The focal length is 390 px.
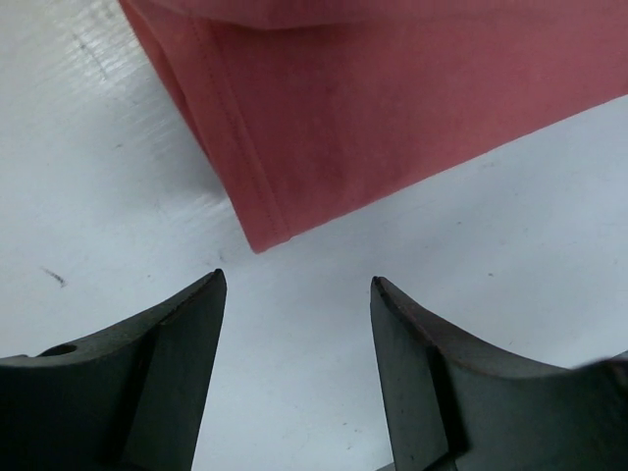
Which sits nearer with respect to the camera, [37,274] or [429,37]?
[429,37]

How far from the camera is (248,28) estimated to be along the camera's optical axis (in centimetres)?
14.0

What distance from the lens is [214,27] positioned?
0.138 meters

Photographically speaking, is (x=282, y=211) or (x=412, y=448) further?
(x=282, y=211)

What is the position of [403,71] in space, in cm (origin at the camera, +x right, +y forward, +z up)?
(3.8, 15.9, 7.0)

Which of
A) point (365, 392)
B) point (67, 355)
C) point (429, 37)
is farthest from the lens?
point (365, 392)

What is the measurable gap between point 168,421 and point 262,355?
0.149 meters

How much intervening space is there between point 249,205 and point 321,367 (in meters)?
0.136

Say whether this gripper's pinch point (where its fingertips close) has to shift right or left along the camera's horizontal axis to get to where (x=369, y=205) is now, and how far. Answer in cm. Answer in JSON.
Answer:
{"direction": "right", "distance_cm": 3.5}

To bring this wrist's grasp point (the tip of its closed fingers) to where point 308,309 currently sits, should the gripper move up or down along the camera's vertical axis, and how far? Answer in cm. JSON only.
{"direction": "down", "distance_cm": 2.4}

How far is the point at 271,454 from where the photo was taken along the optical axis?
30.2 centimetres

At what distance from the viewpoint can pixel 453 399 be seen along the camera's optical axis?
6.3cm

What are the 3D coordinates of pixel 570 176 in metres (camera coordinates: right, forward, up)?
(0.143, 0.210, 0.034)

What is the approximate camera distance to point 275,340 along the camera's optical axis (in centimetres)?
23.5

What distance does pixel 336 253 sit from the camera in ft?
0.682

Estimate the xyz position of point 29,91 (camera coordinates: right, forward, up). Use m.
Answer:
(-0.106, 0.142, 0.055)

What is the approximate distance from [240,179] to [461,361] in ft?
0.403

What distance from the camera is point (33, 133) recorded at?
0.150 meters

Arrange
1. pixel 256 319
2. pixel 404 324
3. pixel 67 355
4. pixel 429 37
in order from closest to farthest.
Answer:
pixel 67 355, pixel 404 324, pixel 429 37, pixel 256 319

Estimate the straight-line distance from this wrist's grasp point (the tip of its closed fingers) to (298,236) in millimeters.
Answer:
52

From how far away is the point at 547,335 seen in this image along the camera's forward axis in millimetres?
285

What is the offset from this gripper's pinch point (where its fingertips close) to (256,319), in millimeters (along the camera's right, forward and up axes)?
(-27, 73, -29)

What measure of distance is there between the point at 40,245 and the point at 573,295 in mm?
323

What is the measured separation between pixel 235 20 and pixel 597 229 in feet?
0.782

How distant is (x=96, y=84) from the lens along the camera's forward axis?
0.145 meters

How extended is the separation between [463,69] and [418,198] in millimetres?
64

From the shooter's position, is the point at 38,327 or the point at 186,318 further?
the point at 38,327
